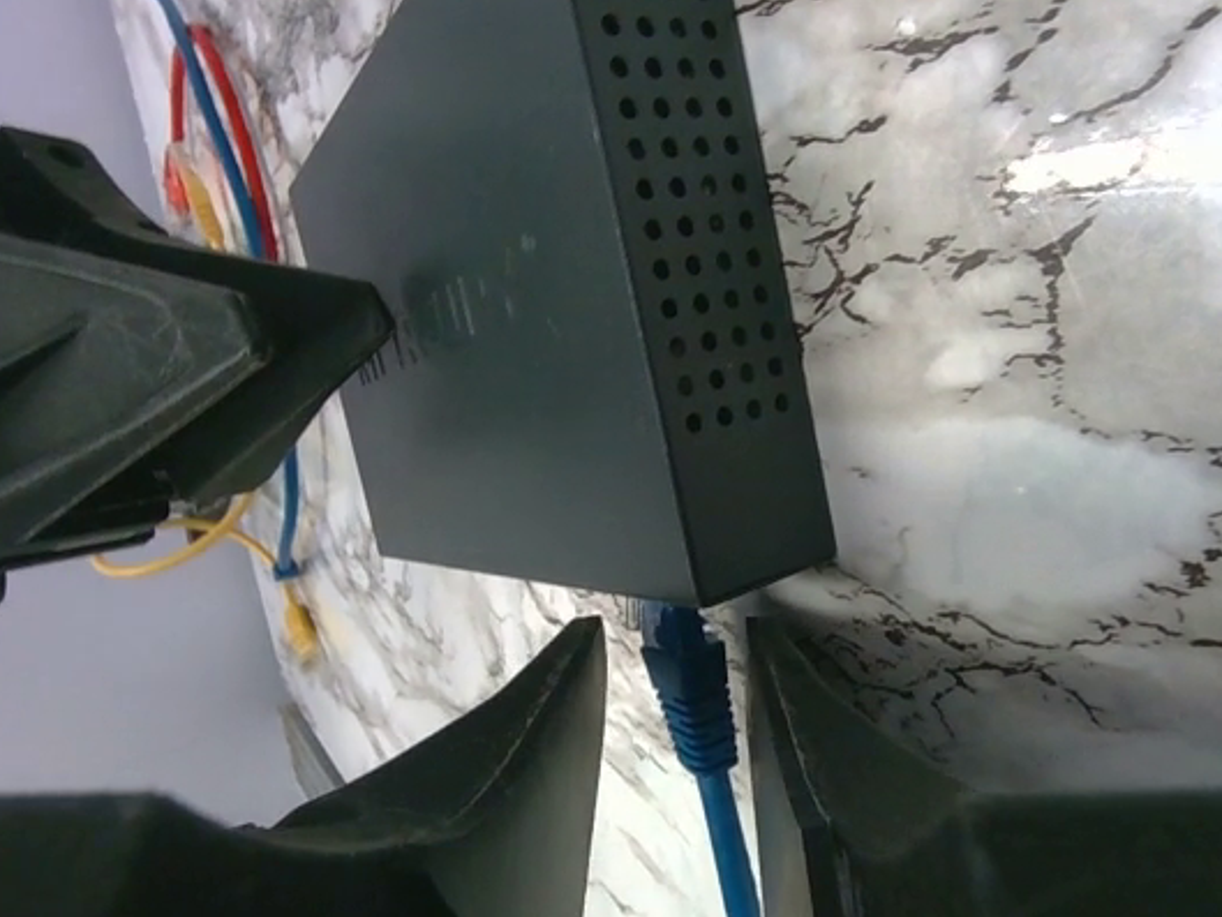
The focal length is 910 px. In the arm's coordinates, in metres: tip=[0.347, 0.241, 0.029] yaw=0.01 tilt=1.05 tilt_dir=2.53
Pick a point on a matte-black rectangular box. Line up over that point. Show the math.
Matte-black rectangular box: pixel (583, 416)
Where the gripper would land: (673, 639)
Error right in the picture ≈ -0.001 m
Error up in the picture ≈ 0.038 m
Picture right, in the arm's axes = (cos(yaw), sin(yaw)) = (cos(0.01), sin(0.01)) = (1.000, 0.010)
Picture up, in the arm's axes = (-sin(yaw), cos(yaw)) = (-0.010, 1.000)
Move = error right * picture right + error up * picture up = -0.001 * (1.000, 0.010) + 0.038 * (-0.010, 1.000) = (-0.001, 0.038) m
Goal = tip + move = (0.347, 0.241) + (-0.001, 0.038) = (0.346, 0.279) m
Distance to move = sqrt((-0.001)^2 + 0.038^2) = 0.038 m
Lined up to begin with (within 0.02 m)? 0.038 >= 0.02, so no
